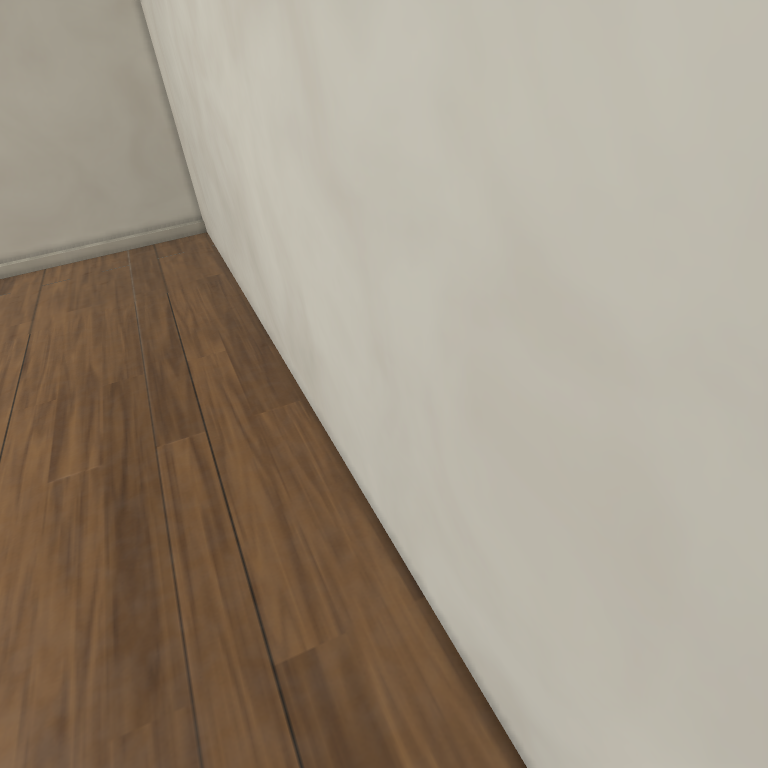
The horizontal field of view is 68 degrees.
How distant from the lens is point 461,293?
0.516m

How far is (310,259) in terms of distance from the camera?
40.24 inches

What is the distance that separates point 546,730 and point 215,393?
1.265m

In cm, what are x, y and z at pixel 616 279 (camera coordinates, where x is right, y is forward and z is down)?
(13.6, 33.0, -6.1)

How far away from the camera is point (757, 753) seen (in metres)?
0.342

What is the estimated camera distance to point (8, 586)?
1131mm

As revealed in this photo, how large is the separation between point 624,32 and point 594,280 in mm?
130

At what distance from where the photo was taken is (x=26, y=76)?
246.3 centimetres

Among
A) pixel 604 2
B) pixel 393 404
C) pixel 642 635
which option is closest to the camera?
pixel 604 2

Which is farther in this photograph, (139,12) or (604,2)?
(139,12)

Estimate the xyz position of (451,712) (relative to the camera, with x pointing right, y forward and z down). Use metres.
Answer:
(0.100, 0.838, 0.487)

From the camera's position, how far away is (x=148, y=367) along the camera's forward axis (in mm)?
1832

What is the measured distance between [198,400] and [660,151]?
4.994 ft

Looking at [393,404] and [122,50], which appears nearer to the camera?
[393,404]

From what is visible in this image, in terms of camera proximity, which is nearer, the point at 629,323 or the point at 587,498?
the point at 629,323

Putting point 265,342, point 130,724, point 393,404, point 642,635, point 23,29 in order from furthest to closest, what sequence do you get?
point 23,29 → point 265,342 → point 130,724 → point 393,404 → point 642,635

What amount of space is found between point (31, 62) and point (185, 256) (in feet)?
3.289

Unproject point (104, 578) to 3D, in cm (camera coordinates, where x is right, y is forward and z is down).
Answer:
(-55.4, 112.1, 38.6)

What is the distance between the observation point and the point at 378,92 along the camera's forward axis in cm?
54.7

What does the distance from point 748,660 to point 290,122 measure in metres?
0.855

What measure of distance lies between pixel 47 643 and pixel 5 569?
0.254 m

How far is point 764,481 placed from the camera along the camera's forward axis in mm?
279

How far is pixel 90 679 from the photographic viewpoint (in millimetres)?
944
